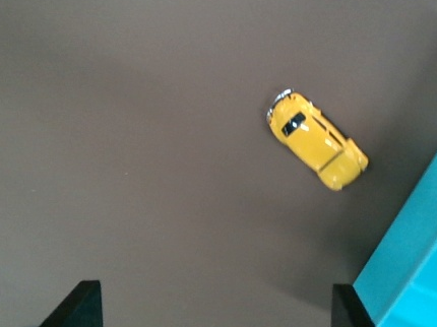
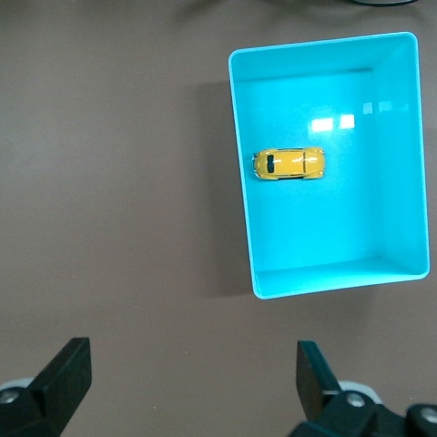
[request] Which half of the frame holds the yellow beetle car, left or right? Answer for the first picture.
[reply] right
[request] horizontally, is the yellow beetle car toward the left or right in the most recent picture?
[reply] right
